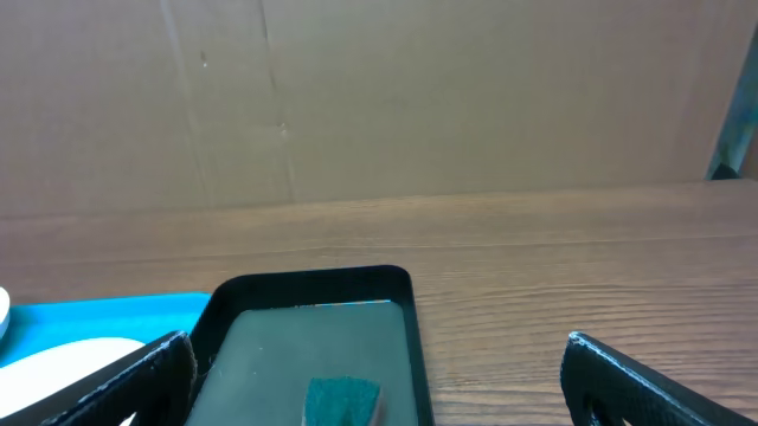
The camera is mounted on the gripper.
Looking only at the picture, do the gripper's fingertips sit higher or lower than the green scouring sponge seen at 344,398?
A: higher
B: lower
A: higher
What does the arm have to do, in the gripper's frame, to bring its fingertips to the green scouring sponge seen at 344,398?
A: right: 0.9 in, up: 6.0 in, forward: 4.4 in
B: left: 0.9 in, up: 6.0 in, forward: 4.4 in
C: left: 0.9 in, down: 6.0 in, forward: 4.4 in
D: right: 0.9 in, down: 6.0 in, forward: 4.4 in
C: left: 0.9 in, down: 6.0 in, forward: 4.4 in
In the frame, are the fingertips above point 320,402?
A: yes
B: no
A: yes
